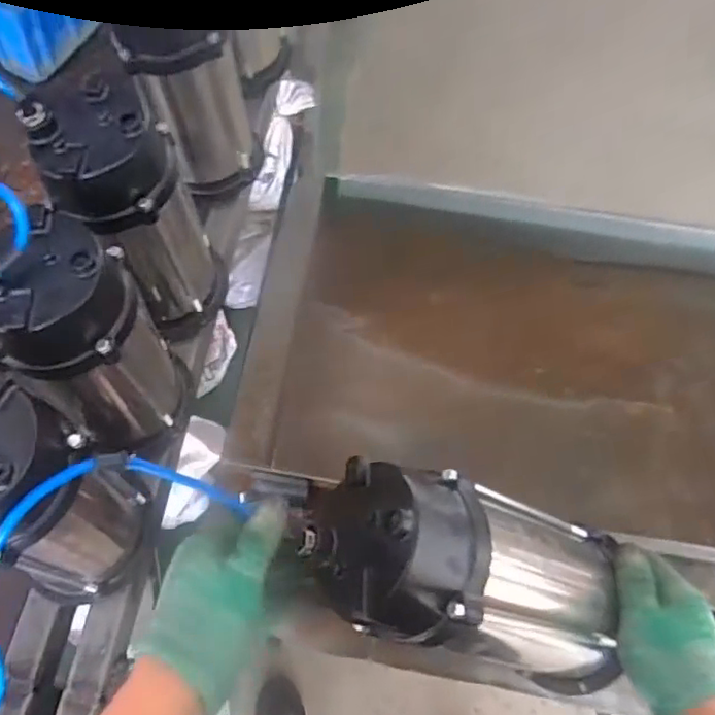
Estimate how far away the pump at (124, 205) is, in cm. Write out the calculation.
Edges: (61, 78), (189, 336)
Physical size ≈ 29.8 cm
Size in pixels = √((189 - 61)² + (336 - 78)²) = 288 px
Focal length ≈ 620 px
Distance = focal length · physical size / size in pixels = 620 · 29.8 / 288 = 64.2 cm
